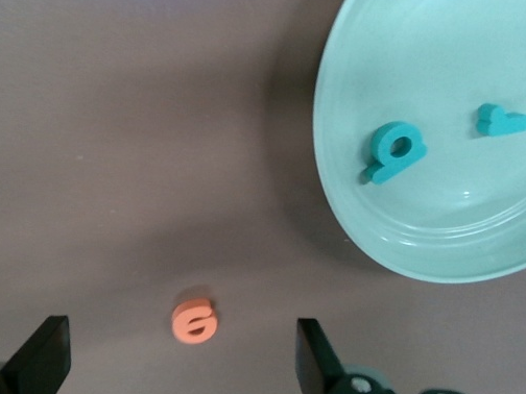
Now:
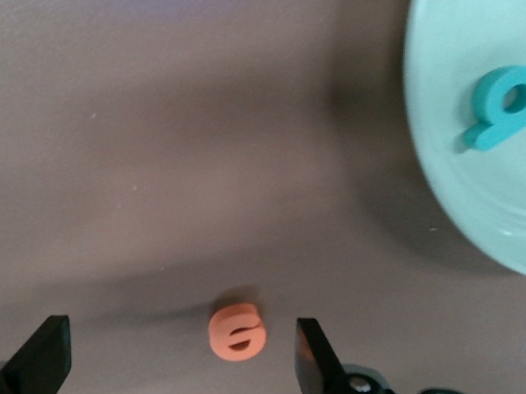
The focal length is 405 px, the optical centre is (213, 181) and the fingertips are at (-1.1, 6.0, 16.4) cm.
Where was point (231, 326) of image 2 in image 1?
[190, 316]
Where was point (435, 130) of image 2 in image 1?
[343, 167]
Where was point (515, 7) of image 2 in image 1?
[399, 80]
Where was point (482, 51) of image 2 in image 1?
[377, 110]
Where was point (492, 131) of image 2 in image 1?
[383, 170]
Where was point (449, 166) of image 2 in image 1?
[354, 194]
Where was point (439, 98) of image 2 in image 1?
[347, 144]
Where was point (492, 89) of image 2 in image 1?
[383, 139]
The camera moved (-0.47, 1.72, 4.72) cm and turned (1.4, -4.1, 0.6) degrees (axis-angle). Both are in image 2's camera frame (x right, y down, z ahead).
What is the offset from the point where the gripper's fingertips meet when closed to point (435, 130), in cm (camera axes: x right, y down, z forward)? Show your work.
Same point in image 1: (343, 167)
Lens distortion: small
Without the rotation = (343, 167) rotated by (-1.4, 4.1, -0.6) degrees = (376, 175)
Parallax in x = 376 - 435 = -59 px
Pixels from centre = 376 - 213 = 163 px
Depth = (focal length × move right - pixels from centre × move ahead) / parallax = (405 × (-0.47) - 163 × 4.72) / (-59) = (-190.35 - 769.36) / (-59) = -959.71 / (-59) = 16.3 cm
Right of the camera = (x - centre x) × depth / focal length = (435 - 213) × 16.3 / 405 = 8.9 cm
Down from the camera = (y - centre y) × depth / focal length = (130 - 181) × 16.3 / 405 = -2.1 cm
Offset = (right, down, depth) - fingertips = (8.9, -2.1, 16.3) - (-1.1, 6.0, 16.4) = (10.0, -8.1, -0.1) cm
Between the fingers? no
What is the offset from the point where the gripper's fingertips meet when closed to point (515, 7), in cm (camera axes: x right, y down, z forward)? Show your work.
Same point in image 1: (399, 80)
Lens distortion: small
Without the rotation = (399, 80) rotated by (-1.4, 4.1, -0.6) degrees = (433, 85)
Parallax in x = 433 - 515 = -82 px
Pixels from centre = 433 - 213 = 220 px
Depth = (focal length × move right - pixels from centre × move ahead) / parallax = (405 × (-0.47) - 220 × 4.72) / (-82) = (-190.35 - 1038.4) / (-82) = -1228.75 / (-82) = 15.0 cm
Right of the camera = (x - centre x) × depth / focal length = (515 - 213) × 15.0 / 405 = 11.2 cm
Down from the camera = (y - centre y) × depth / focal length = (7 - 181) × 15.0 / 405 = -6.4 cm
Offset = (right, down, depth) - fingertips = (11.2, -6.4, 15.0) - (-1.1, 6.0, 16.4) = (12.3, -12.4, -1.4) cm
Between the fingers? no
